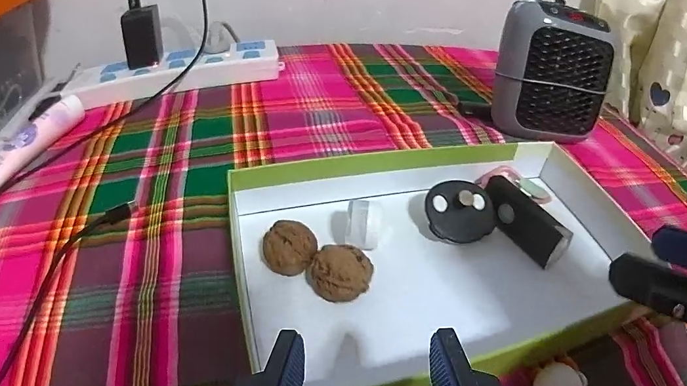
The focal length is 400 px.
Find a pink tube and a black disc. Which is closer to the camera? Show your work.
Pink tube: at (65, 116), depth ~ 29.8 cm
Black disc: at (458, 225), depth ~ 23.8 cm
Depths: 23.8 < 29.8
Closer: black disc
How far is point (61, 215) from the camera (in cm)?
23.1
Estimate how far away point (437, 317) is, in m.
0.205
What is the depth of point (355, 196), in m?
0.263
